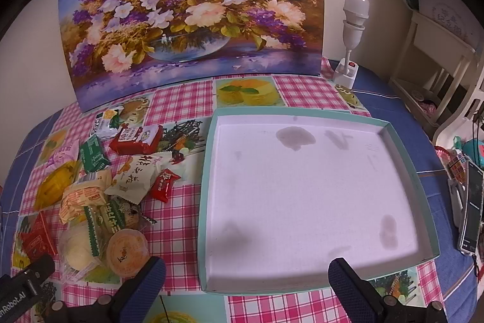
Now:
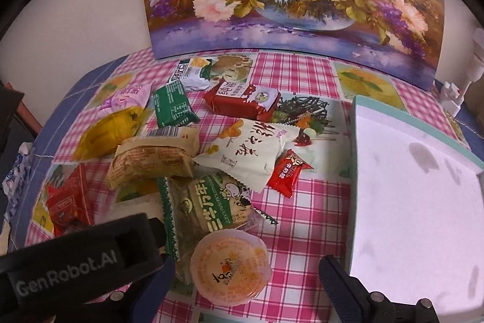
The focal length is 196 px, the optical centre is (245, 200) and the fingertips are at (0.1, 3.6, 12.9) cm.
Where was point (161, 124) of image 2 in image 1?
[87, 171]
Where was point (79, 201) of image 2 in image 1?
[45, 239]
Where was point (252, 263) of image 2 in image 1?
[135, 246]
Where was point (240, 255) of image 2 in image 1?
[129, 243]
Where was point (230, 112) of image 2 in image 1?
[129, 152]
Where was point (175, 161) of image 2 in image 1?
[95, 196]
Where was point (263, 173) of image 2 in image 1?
[142, 191]
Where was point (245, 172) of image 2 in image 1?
[132, 193]
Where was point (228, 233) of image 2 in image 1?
[122, 232]
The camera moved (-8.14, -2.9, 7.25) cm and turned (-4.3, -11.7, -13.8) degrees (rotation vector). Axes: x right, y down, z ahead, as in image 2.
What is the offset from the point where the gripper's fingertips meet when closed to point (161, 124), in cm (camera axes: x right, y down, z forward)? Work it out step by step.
Same point in image 1: (87, 171)
Lens distortion: too large to triangulate
Estimated depth ≈ 19.4 cm
Right of the camera ≈ -9.4 cm
Down from the camera ≈ -8.6 cm
From the fingertips = (right, down, depth) - fingertips = (-9.4, -8.6, 19.4) - (0.1, 3.6, 12.9) = (-9.5, -12.2, 6.5) cm
Between the fingers? no
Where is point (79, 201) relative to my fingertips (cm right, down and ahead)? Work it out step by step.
Same point in image 1: (45, 239)
Lens distortion: too large to triangulate
Estimated depth ≈ 16.8 cm
Right of the camera ≈ -19.3 cm
Down from the camera ≈ 0.2 cm
From the fingertips = (right, down, depth) - fingertips = (-19.3, 0.2, 16.8) - (0.1, 3.6, 12.9) = (-19.4, -3.4, 3.9) cm
Between the fingers? no
